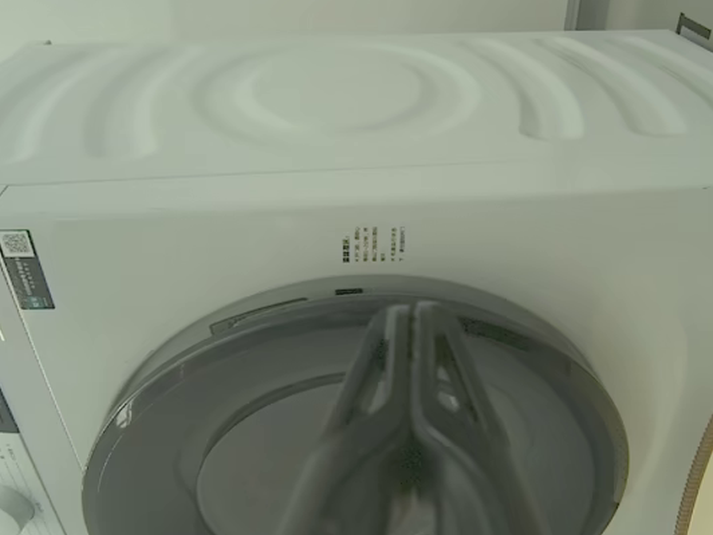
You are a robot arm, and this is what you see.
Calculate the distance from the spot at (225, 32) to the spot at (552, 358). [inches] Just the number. 29.0
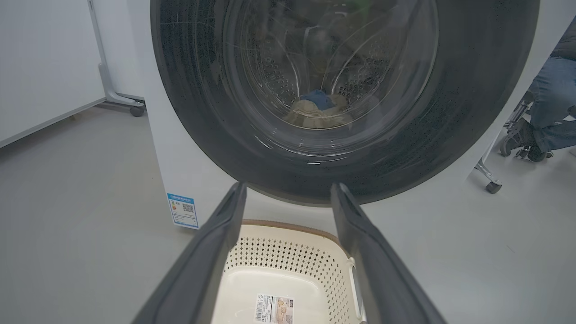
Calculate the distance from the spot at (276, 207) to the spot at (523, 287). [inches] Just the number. 28.5
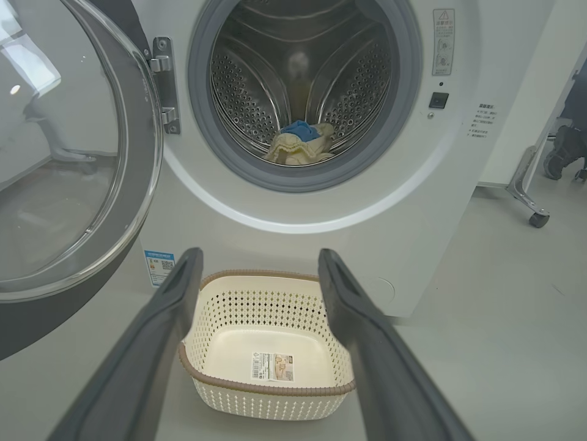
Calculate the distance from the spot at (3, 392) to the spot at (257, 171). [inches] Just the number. 23.0
